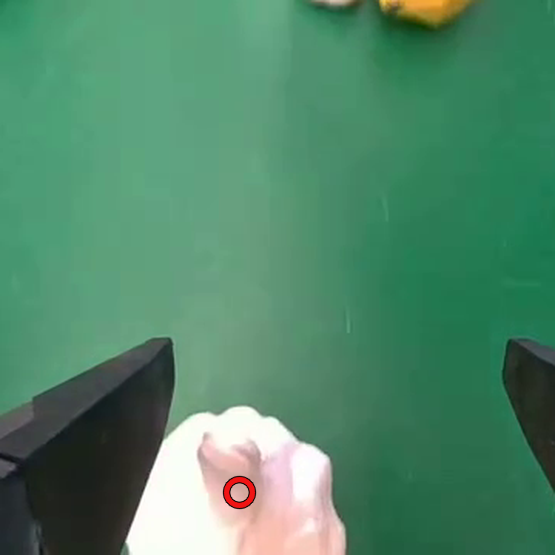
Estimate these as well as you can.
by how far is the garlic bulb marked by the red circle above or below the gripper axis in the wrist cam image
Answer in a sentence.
Move 22 millimetres down.
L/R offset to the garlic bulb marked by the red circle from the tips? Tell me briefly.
Estimate: 22 millimetres to the left.
